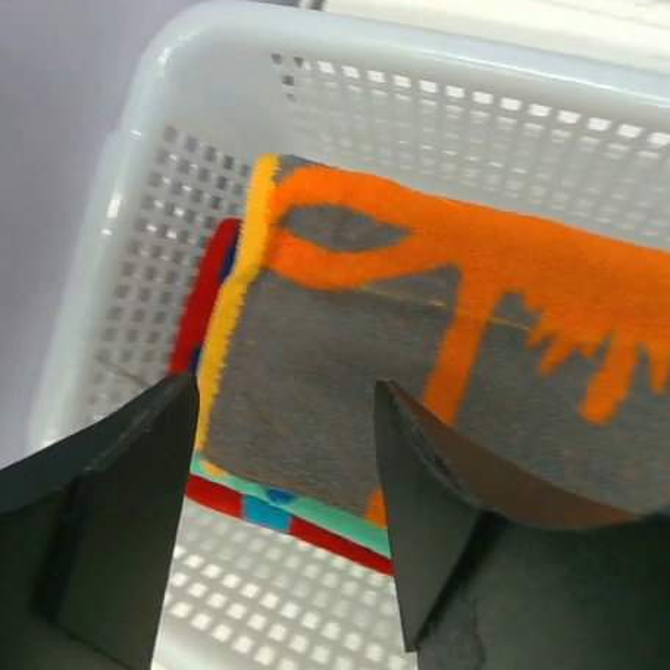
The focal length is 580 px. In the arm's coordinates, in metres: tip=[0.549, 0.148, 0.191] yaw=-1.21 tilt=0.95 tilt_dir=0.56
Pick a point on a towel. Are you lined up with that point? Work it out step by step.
Towel: at (607, 362)
Where the gripper would land if it went straight down: (338, 377)
Offset right in the picture ≈ 0.091 m
Offset up in the picture ≈ 0.006 m
Picture right, in the arm's axes = (cos(yaw), sin(yaw)) = (cos(-1.21), sin(-1.21)) = (0.353, -0.936)
Picture up, in the arm's axes = (-sin(yaw), cos(yaw)) = (0.936, 0.353)
Move = offset right × picture right + offset up × picture up = 0.091 × (0.353, -0.936) + 0.006 × (0.936, 0.353) = (0.038, -0.083) m
Target = tip + move = (0.549, 0.148) + (0.038, -0.083) = (0.587, 0.065) m
Length of the move = √(0.038² + (-0.083)²) = 0.091 m
Lined up (within 0.02 m)? 0.091 ≥ 0.02, so no
